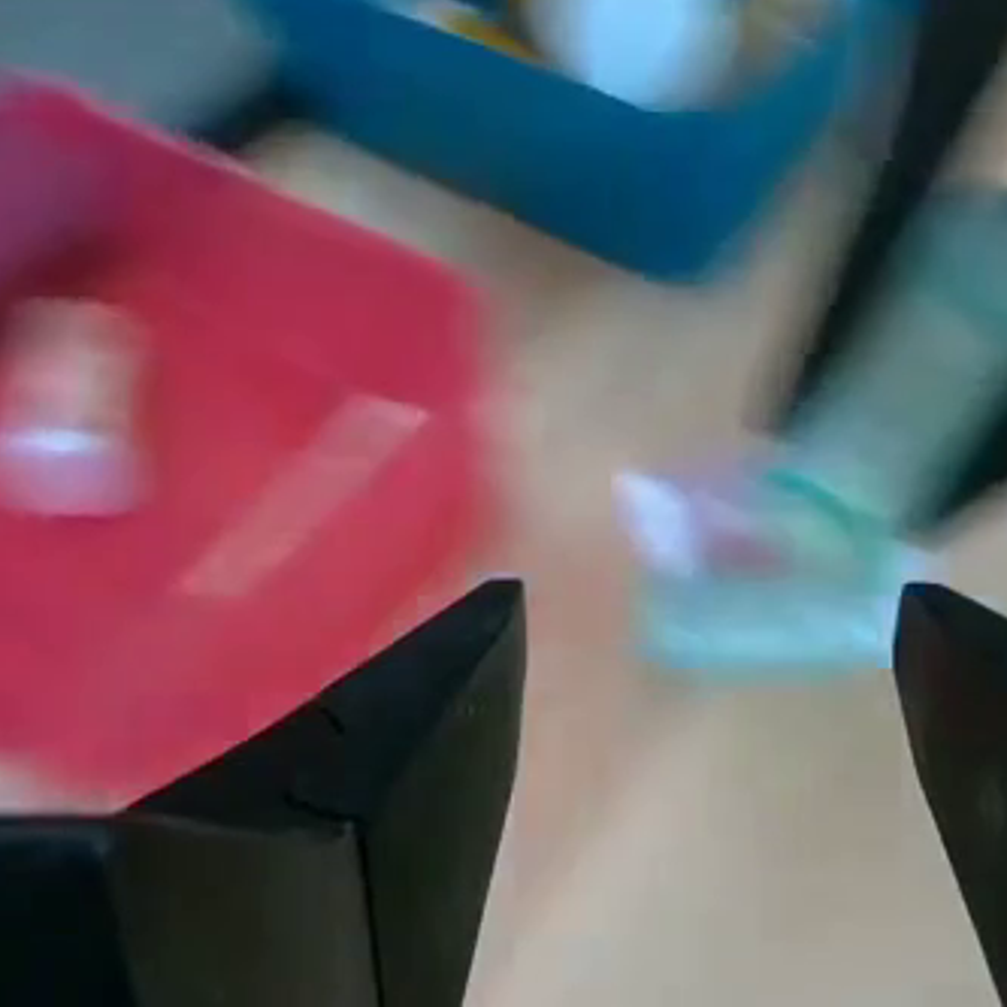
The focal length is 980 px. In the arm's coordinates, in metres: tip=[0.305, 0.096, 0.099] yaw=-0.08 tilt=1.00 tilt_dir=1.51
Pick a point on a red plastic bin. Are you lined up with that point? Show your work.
Red plastic bin: at (158, 231)
Where the gripper would land, going straight down: (691, 906)
Offset right in the image ≈ -0.150 m
Offset up in the image ≈ 0.184 m
Image right, in the arm's axes = (cos(yaw), sin(yaw)) = (cos(-0.08), sin(-0.08)) = (0.997, -0.080)
Image up, in the arm's axes = (-sin(yaw), cos(yaw)) = (0.080, 0.997)
Move = offset right * image right + offset up * image up = -0.150 * (0.997, -0.080) + 0.184 * (0.080, 0.997) = (-0.135, 0.195) m
New position = tip + move = (0.305, 0.096) + (-0.135, 0.195) = (0.170, 0.291) m
Distance to move = sqrt((-0.135)^2 + 0.195^2) = 0.237 m
Lined up (within 0.02 m)? 0.237 >= 0.02, so no
